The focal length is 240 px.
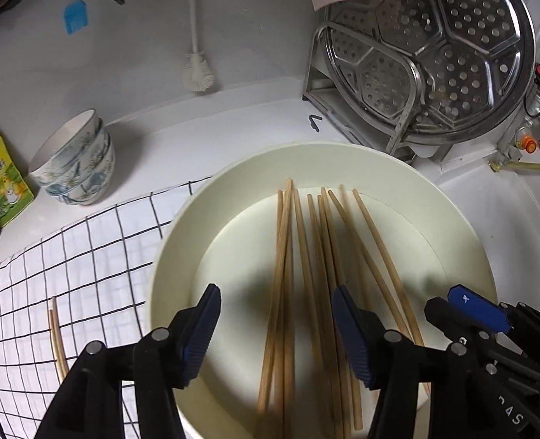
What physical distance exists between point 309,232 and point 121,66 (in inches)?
13.33

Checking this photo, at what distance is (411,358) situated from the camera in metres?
0.06

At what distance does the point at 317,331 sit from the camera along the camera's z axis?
0.17 meters

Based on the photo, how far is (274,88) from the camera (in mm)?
374

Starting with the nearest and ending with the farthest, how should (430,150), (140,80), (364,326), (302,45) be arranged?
1. (364,326)
2. (430,150)
3. (140,80)
4. (302,45)

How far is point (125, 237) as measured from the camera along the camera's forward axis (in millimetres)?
232

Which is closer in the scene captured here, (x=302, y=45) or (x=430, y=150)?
(x=430, y=150)

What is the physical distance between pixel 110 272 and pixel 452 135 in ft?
1.30

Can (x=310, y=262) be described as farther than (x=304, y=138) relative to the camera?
No

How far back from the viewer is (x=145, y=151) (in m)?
0.32

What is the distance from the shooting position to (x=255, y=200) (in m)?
0.23

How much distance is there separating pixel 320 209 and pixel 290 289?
88 millimetres

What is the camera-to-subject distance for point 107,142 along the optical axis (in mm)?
237

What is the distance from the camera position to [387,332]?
0.07 m

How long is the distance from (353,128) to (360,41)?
0.13 metres

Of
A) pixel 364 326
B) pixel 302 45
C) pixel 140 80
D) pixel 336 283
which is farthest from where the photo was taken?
pixel 302 45

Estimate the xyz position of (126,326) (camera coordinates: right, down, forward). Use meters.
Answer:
(-0.143, 0.103, 0.186)

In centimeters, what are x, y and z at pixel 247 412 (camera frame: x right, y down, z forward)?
(-1.9, 14.6, 13.7)

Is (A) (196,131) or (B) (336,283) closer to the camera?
(B) (336,283)

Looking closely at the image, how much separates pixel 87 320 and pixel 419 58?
462mm

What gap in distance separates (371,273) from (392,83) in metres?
0.22

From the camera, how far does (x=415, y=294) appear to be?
7.58 inches

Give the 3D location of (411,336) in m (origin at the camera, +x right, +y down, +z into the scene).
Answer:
(0.125, 0.103, 0.166)
